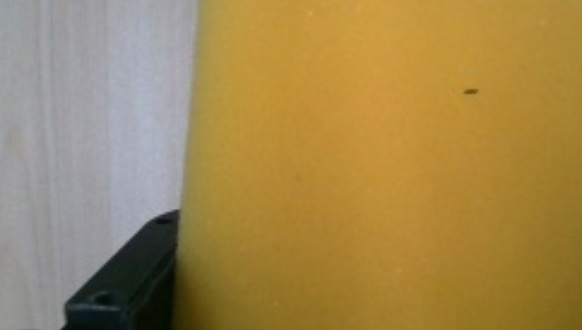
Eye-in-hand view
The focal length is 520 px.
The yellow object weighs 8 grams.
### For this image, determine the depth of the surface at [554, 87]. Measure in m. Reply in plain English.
Around 0.063 m.

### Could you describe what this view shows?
A large, plain yellow-orange surface fills most of the view, with one small dark mark towards the upper right. On the left there is a pale, wood-grained background, and a black part with a small round hole pokes in at the lower left.

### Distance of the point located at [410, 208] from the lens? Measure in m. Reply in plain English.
0.063 m.

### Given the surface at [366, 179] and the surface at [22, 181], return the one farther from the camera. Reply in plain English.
Looks like the surface at [22, 181].

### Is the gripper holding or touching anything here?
Possibly the yellow object, but contact isn't clear

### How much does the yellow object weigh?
8 grams

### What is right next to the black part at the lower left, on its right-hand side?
The large yellow-orange object is just to the right of it.

